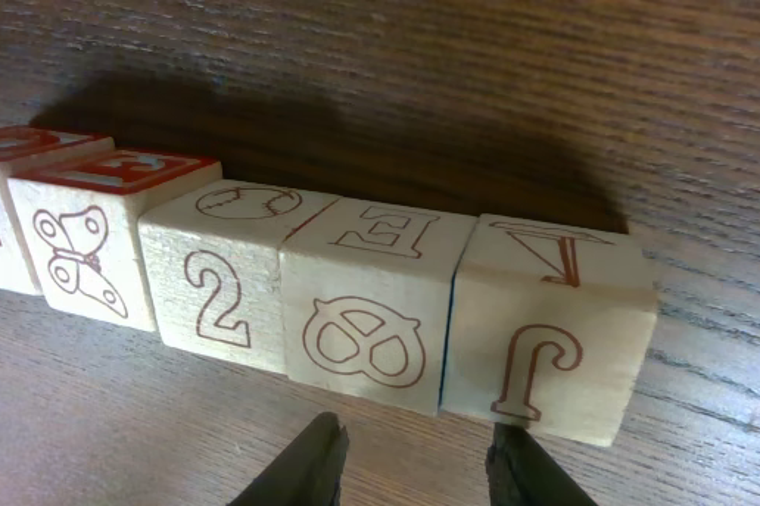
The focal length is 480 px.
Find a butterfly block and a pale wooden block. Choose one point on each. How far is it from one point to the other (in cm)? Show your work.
Butterfly block: pixel (84, 197), depth ≈ 8.9 cm
Pale wooden block: pixel (553, 324), depth ≈ 7.4 cm
Offset in the image plane ≈ 8.6 cm
Depth offset = 8.9 - 7.4 = 1.5 cm
Straight-line distance = √(offset in the image plane² + depth offset²) = √(8.6² + 1.5²) = 8.7 cm
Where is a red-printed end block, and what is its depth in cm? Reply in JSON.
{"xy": [120, 171], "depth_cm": 10.0}
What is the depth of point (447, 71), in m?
0.092
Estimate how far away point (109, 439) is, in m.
0.177
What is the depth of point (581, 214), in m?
0.096
